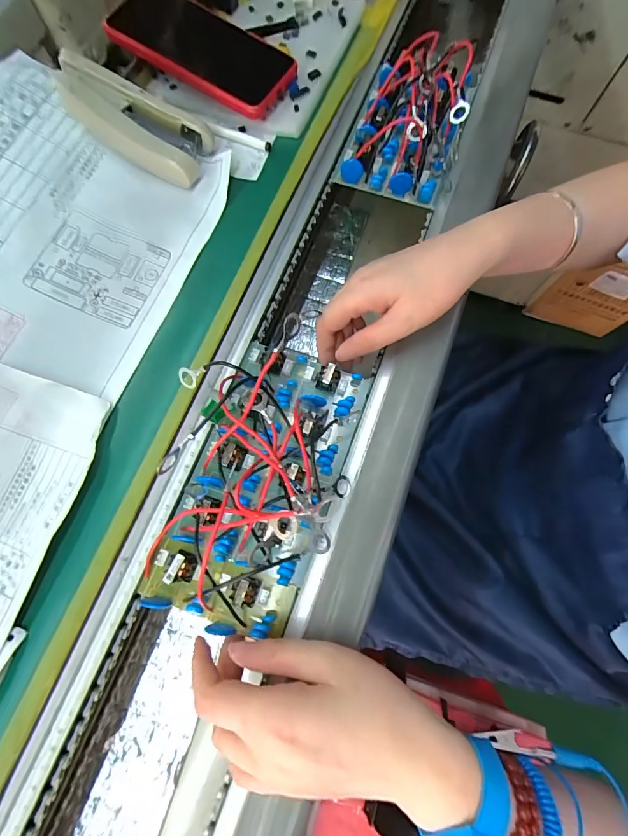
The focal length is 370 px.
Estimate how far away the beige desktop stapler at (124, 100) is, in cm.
30.6
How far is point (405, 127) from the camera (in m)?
0.286
